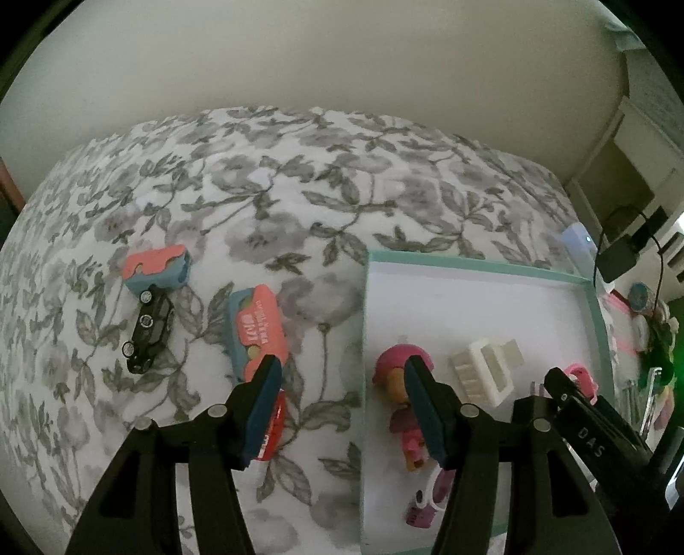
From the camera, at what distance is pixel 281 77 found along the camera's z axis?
1.062ft

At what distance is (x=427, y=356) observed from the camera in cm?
15.6

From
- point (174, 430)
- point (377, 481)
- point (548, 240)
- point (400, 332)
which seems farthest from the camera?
point (548, 240)

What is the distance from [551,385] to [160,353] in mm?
306

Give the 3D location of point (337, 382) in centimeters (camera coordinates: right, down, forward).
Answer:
(-0.2, 6.3, 18.0)

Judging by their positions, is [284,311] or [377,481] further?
[284,311]

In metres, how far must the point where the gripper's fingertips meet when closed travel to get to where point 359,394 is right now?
0.06

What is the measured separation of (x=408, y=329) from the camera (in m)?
0.20

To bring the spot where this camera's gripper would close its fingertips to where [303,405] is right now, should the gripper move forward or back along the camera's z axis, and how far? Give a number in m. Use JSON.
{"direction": "forward", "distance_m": 0.040}

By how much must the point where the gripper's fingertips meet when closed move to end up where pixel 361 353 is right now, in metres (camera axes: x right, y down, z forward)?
(0.015, 0.010, 0.060)

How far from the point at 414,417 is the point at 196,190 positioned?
304 mm

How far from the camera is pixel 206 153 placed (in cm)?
28.4

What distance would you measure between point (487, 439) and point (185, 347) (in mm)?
204

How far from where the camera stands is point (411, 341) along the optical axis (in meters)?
0.19

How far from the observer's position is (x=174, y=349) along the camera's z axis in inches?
6.97

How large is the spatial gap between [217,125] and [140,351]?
0.36 meters

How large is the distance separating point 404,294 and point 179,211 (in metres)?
0.24

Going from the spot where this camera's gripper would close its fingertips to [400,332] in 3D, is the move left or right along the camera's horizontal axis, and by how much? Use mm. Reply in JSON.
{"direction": "right", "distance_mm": 46}

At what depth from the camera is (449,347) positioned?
0.635 ft

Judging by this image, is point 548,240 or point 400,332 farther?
point 548,240

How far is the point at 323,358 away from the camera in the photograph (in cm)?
18.7

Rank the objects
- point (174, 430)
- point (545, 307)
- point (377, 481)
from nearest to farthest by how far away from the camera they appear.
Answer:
1. point (174, 430)
2. point (377, 481)
3. point (545, 307)

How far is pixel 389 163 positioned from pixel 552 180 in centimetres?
35.5

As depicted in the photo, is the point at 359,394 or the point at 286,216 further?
the point at 286,216

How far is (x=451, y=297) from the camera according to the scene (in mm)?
212

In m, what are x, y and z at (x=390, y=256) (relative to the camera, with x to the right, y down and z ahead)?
(0.038, -0.028, 0.198)

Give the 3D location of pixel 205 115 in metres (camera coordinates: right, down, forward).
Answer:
(-0.239, -0.315, 0.337)
